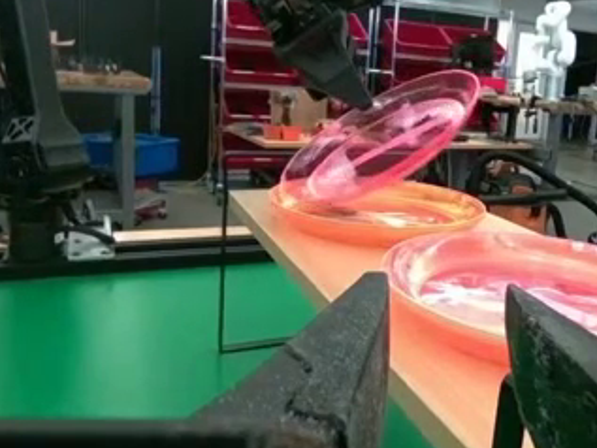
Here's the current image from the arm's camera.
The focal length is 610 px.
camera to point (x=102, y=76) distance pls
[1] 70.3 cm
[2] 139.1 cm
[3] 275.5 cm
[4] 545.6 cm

3

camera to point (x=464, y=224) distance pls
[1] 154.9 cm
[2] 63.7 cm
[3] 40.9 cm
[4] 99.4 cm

3

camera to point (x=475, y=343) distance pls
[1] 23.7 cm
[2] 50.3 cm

1

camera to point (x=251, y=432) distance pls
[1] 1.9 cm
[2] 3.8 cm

2

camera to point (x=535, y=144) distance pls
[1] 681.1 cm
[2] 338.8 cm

2

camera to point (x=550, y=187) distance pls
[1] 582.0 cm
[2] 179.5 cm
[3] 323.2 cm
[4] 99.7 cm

3

